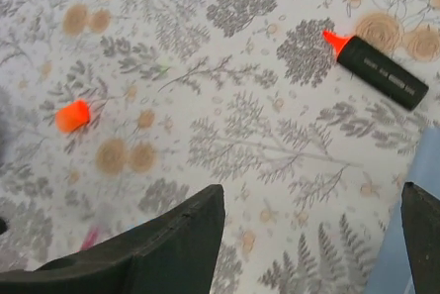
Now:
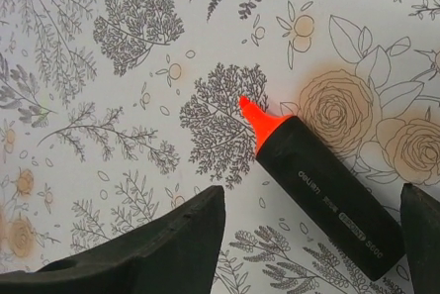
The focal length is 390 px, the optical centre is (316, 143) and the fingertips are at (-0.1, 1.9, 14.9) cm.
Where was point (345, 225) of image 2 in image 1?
[392, 82]
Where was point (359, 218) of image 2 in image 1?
[399, 77]
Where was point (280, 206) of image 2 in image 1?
[349, 89]
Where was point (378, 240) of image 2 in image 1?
[410, 86]
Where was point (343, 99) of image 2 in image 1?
[382, 27]
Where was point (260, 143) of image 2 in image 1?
[338, 52]
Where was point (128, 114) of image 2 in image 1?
[236, 58]
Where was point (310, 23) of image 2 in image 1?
out of view
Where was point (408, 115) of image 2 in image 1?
[418, 29]
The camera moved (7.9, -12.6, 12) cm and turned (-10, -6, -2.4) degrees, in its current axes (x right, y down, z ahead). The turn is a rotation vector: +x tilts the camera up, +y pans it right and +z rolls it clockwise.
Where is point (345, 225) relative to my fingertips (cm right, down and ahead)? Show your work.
Same point in image 1: (392, 82)
Lens distortion: small
Corrected for the turn = (392, 82) rotated by (10, 6, 2.4) degrees = (444, 11)
Parallax in y = 11 − 225 = -214 px
Pixels from centre = 11 − 143 = -132 px
Depth = (focal length × move down − pixels from centre × move ahead) ÷ parallax = (390 × (-12.6) − (-132) × 12) ÷ (-214) = (-4914 − (-1584)) ÷ (-214) = -3330 ÷ (-214) = 15.6 cm
Right of the camera = (x − centre x) × depth ÷ focal length = (345 − 316) × 15.6 ÷ 390 = 1.2 cm
Down from the camera = (y − centre y) × depth ÷ focal length = (225 − 143) × 15.6 ÷ 390 = 3.3 cm
Offset = (right, down, depth) − fingertips = (1.2, 3.3, 15.6) − (-0.1, 1.9, 14.9) = (1.3, 1.4, 0.7) cm
Between the fingers? maybe
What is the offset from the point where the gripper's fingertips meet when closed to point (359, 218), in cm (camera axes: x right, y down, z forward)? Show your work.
Same point in image 1: (399, 77)
Lens distortion: small
Corrected for the turn = (399, 77) rotated by (10, 6, 2.4) degrees = (452, 6)
Parallax in y = 6 − 218 = -212 px
Pixels from centre = 6 − 143 = -137 px
Depth = (focal length × move down − pixels from centre × move ahead) ÷ parallax = (390 × (-12.6) − (-137) × 12) ÷ (-212) = (-4914 − (-1644)) ÷ (-212) = -3270 ÷ (-212) = 15.4 cm
Right of the camera = (x − centre x) × depth ÷ focal length = (359 − 316) × 15.4 ÷ 390 = 1.7 cm
Down from the camera = (y − centre y) × depth ÷ focal length = (218 − 143) × 15.4 ÷ 390 = 3.0 cm
Offset = (right, down, depth) − fingertips = (1.7, 3.0, 15.4) − (-0.1, 1.9, 14.9) = (1.8, 1.1, 0.5) cm
Between the fingers? maybe
